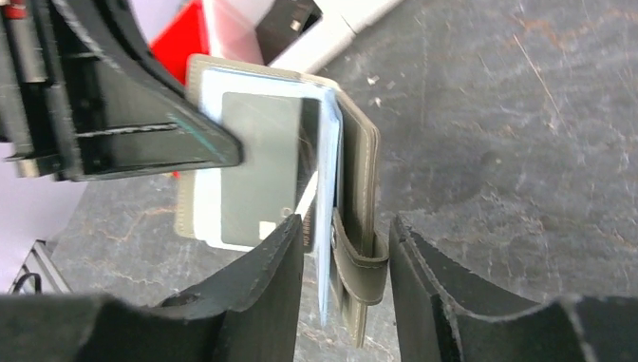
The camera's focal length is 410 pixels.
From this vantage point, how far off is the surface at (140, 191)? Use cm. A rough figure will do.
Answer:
56 cm
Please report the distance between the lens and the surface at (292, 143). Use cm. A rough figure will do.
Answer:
22 cm
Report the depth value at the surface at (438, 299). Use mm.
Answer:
73 mm
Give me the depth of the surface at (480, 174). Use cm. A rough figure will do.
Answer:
27 cm
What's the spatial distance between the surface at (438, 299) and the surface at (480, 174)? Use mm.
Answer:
212 mm
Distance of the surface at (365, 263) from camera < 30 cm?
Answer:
Yes
